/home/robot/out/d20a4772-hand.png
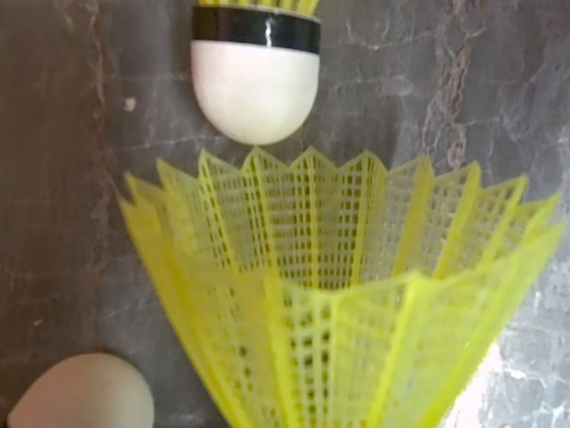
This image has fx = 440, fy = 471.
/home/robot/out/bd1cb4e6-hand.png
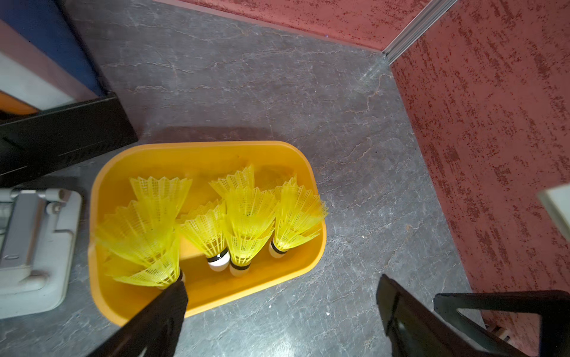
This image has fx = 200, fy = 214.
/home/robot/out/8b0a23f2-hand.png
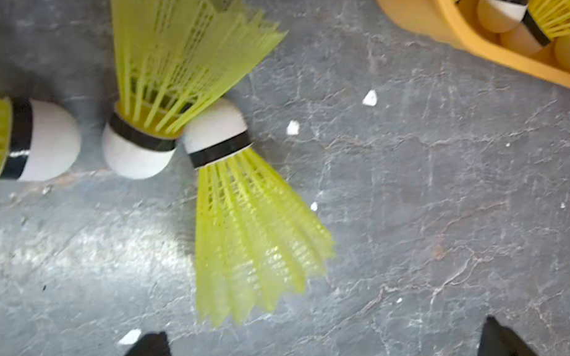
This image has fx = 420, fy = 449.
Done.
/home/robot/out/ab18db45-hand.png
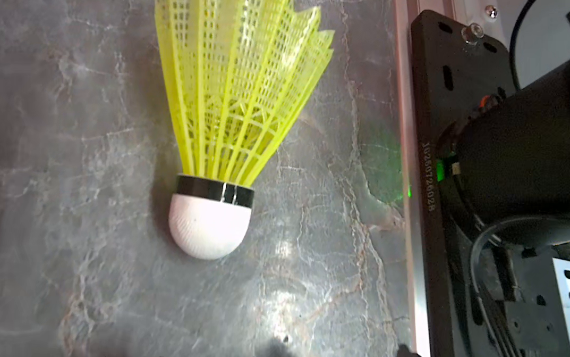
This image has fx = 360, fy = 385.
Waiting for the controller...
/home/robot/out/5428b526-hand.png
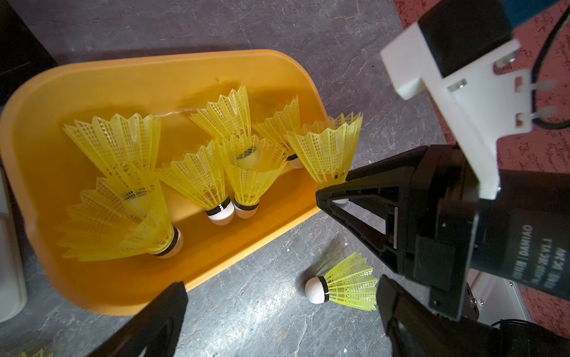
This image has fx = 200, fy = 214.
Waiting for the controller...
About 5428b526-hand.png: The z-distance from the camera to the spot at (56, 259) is 11.6 centimetres.
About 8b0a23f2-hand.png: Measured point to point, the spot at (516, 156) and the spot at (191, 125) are 23.8 centimetres apart.
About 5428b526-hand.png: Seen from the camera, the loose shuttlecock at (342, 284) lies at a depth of 23.9 centimetres.
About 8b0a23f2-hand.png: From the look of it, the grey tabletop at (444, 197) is 27.0 centimetres from the camera.
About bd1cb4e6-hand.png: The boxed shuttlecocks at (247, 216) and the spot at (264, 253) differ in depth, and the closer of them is the boxed shuttlecocks at (247, 216).
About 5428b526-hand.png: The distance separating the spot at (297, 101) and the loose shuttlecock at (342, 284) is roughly 20.8 centimetres.
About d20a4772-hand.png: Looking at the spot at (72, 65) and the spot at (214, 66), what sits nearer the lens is the spot at (214, 66).
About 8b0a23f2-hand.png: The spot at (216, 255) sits 17.2 centimetres from the camera.
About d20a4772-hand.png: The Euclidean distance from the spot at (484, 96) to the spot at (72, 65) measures 10.1 centimetres.
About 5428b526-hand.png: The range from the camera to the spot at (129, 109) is 18.0 centimetres.
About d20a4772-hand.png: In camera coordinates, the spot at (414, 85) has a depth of 10.8 centimetres.
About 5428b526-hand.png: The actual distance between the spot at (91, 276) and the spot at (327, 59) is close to 38.3 centimetres.
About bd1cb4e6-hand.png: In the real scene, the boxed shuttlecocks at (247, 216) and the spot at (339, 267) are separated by 20.4 centimetres, point to point.
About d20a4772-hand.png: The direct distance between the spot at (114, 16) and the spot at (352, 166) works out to 6.6 centimetres.
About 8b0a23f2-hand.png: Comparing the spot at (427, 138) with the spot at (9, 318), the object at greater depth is the spot at (427, 138).
